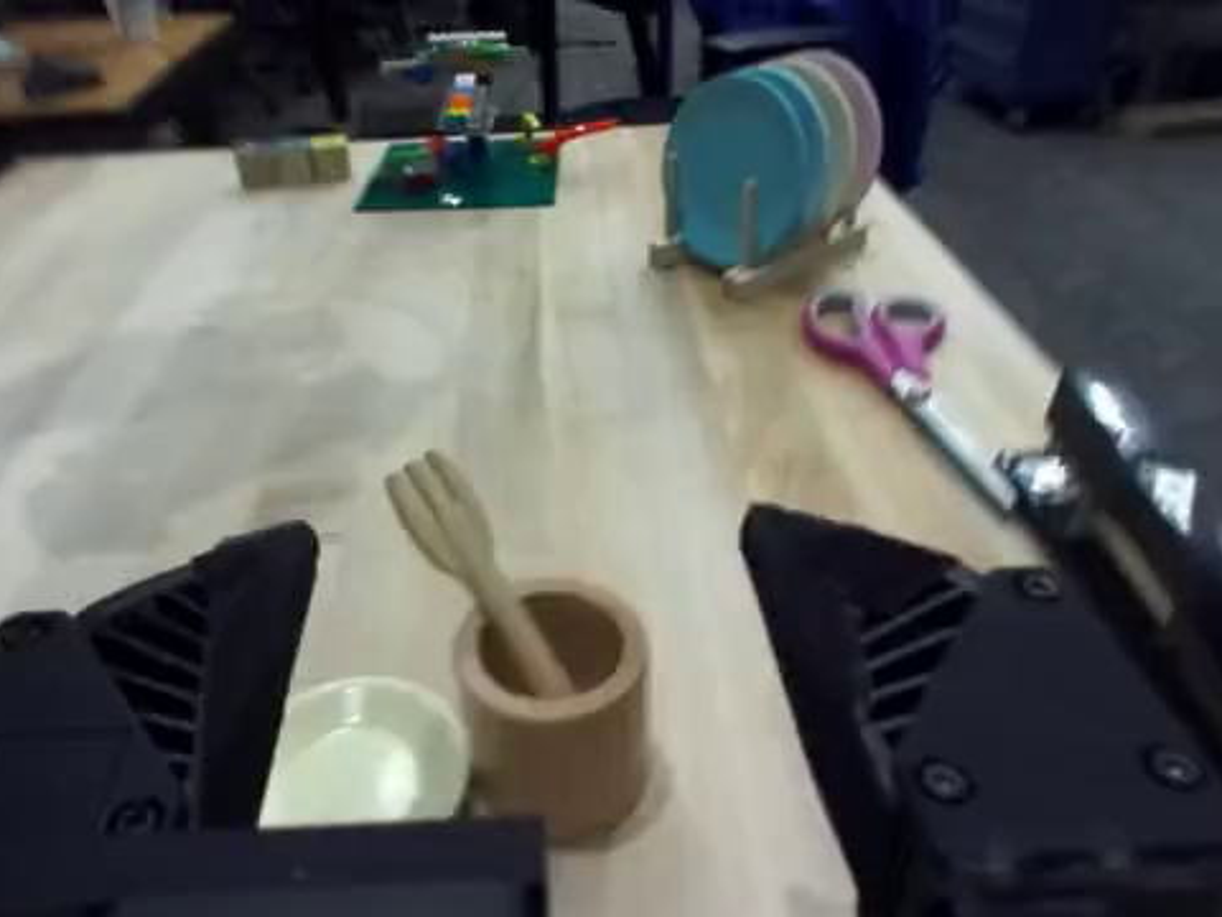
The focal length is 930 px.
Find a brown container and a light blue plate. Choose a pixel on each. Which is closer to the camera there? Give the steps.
Brown container: at (561, 747), depth ≈ 26.1 cm
Light blue plate: at (782, 77), depth ≈ 54.4 cm
Depths: 26.1 < 54.4
Closer: brown container
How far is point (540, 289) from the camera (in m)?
0.608
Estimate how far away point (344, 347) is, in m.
0.560
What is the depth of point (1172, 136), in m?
3.185
